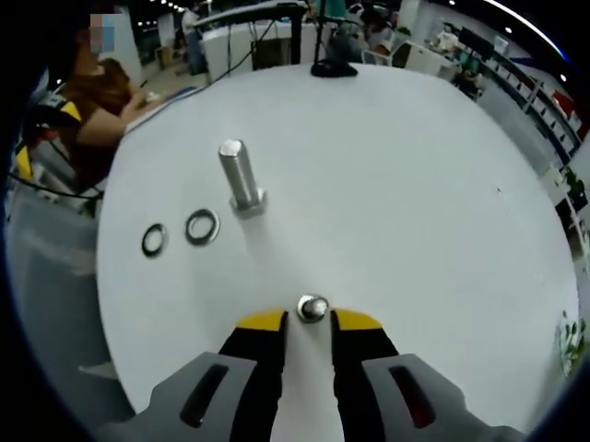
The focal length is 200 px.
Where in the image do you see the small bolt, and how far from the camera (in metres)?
[312,308], 0.128 metres

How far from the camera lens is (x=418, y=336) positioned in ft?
0.39

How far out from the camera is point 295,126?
0.23 metres

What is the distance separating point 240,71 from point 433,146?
77.80 inches

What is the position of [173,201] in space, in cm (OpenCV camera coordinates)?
(-13.4, -2.5, 17.3)

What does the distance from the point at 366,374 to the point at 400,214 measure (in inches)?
6.14

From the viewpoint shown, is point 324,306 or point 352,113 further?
point 352,113

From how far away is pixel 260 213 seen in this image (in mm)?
168

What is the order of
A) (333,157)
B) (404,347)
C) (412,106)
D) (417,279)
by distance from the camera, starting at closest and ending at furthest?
1. (404,347)
2. (417,279)
3. (333,157)
4. (412,106)

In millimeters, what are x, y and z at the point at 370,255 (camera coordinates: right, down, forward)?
(56, 25, 153)

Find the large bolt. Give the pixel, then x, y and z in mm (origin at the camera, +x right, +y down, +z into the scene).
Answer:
[241,180], at (-43, -32, 133)

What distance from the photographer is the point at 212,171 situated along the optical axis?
0.625 feet

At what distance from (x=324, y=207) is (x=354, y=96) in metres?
0.25

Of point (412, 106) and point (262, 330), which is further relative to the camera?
point (412, 106)

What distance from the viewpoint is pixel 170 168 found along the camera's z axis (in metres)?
0.19

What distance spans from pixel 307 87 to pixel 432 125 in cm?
24.0

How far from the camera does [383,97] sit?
296mm

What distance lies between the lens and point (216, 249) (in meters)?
0.15

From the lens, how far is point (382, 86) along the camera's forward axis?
32.8cm
